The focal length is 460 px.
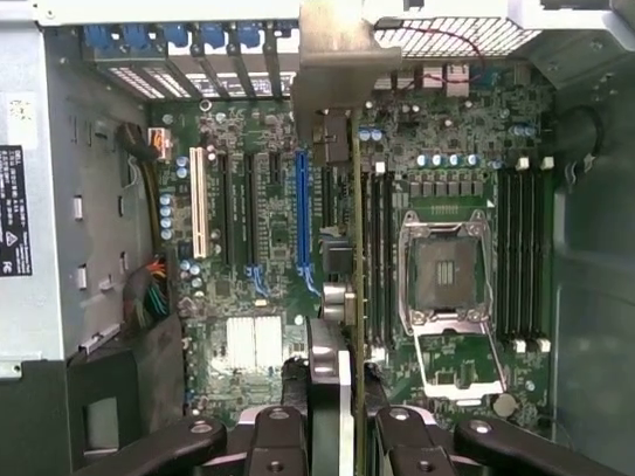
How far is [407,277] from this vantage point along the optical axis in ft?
1.233

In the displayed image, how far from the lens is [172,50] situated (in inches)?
10.00

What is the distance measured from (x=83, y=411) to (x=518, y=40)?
1.119 feet

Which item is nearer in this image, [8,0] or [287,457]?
[287,457]

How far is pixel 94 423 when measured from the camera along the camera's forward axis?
0.806ft

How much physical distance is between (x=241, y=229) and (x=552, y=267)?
0.258m

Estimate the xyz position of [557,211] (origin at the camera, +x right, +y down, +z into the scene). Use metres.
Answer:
(0.195, -0.022, 0.377)

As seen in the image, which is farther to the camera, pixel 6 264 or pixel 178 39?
pixel 178 39

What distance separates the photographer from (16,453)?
0.230 metres

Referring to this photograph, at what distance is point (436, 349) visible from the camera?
383 mm

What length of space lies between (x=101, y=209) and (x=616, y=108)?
1.097 feet

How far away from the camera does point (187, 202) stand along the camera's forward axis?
14.37 inches

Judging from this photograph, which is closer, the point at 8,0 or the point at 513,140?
the point at 8,0

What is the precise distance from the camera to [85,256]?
256mm

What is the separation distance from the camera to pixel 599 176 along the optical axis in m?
0.322

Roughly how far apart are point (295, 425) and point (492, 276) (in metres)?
0.318

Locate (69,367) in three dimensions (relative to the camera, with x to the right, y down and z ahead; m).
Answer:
(-0.126, 0.066, 0.229)
